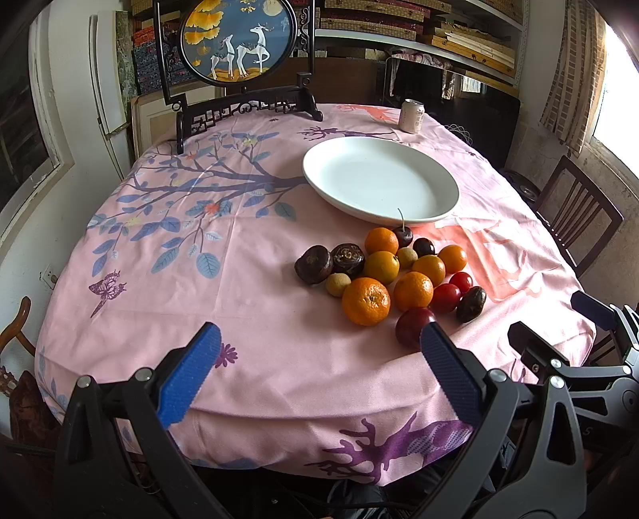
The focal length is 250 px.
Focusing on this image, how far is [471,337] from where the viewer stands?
0.19 metres

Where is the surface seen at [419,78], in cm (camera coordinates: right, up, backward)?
(116.5, 203.2, -213.3)

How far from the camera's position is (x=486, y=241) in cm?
30.8

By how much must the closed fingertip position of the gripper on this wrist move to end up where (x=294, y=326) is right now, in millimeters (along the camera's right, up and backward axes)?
(-22, -33, -90)

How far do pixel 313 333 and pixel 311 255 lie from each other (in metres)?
0.08

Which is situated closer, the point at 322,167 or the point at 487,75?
the point at 322,167

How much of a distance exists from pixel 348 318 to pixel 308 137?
0.42 meters

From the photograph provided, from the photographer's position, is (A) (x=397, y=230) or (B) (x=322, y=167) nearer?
(A) (x=397, y=230)

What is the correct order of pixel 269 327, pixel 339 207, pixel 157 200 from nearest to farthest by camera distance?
pixel 269 327 < pixel 339 207 < pixel 157 200

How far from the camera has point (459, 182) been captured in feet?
1.36

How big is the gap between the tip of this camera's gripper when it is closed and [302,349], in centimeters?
9.0

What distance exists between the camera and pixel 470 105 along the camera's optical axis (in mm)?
1646

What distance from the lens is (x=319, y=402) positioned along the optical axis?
0.15 metres

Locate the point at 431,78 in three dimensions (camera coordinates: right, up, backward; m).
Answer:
(1.244, 1.944, -2.012)

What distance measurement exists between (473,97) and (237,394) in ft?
8.51

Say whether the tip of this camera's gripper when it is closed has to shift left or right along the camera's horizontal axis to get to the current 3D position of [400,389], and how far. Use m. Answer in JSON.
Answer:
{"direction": "right", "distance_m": 0.062}

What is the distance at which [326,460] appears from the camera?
138 mm

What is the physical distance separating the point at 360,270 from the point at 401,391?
132 millimetres

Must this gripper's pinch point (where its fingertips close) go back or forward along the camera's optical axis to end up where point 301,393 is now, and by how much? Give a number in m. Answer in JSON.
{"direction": "forward", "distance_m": 0.028}

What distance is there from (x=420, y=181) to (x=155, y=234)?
17.21 inches

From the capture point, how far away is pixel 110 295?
21.9 centimetres

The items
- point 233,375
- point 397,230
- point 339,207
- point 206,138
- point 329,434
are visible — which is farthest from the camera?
point 206,138

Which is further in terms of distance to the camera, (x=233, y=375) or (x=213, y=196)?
(x=213, y=196)

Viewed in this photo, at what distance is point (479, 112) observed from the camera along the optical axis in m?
1.48

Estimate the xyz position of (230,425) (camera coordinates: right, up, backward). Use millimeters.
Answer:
(-70, -134, -148)

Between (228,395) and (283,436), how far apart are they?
0.176ft

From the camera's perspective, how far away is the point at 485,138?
1393 millimetres
